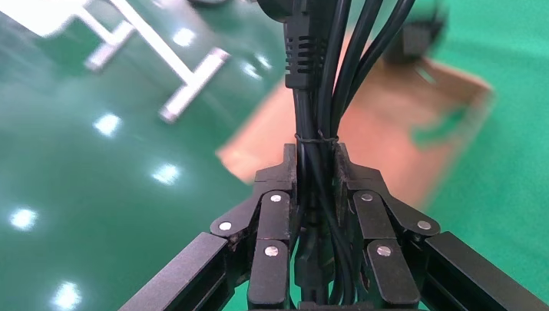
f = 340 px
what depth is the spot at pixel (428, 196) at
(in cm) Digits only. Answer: 42.7
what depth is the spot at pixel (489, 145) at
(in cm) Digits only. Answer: 42.2
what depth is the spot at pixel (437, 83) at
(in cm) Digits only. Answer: 47.9
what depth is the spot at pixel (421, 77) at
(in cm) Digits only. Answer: 49.8
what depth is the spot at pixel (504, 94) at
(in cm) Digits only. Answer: 44.0
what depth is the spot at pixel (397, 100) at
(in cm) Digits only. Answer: 49.8
